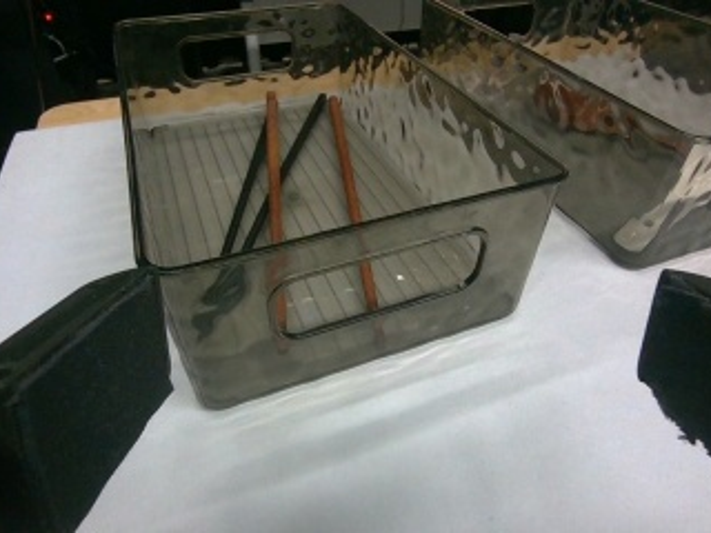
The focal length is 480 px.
Question: I'm checking: the spot at pixel (574,343) further than 30 cm from the camera? True or false?
Answer: false

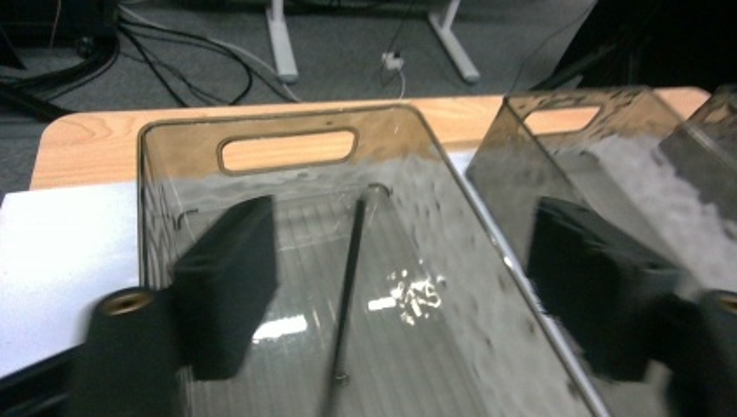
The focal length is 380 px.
Question: I'm checking: the spot at pixel (129,25) further than 100 cm from the camera? True or false?
Answer: true

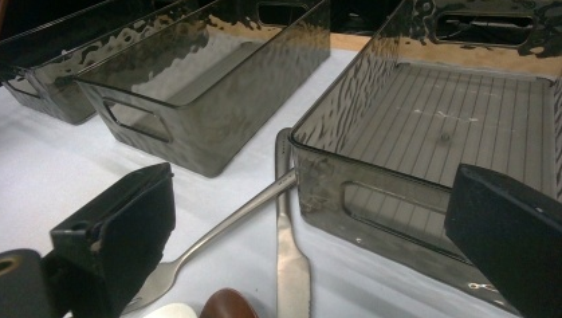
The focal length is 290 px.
Question: I'm checking: the spot at pixel (52,197) further than 20 cm from the camera? True or false?
Answer: true

